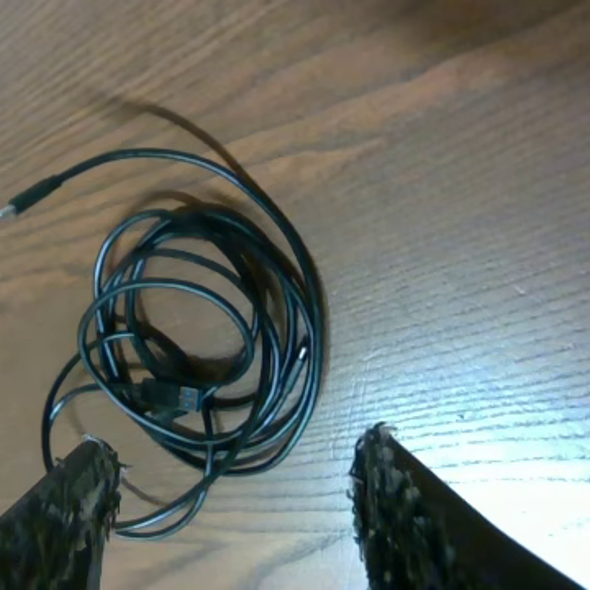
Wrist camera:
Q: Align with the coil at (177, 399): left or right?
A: Left.
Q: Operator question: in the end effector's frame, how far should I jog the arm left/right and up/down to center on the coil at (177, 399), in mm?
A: Left by 25 millimeters, down by 102 millimeters.
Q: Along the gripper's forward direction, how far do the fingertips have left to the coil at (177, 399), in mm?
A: 167 millimeters.
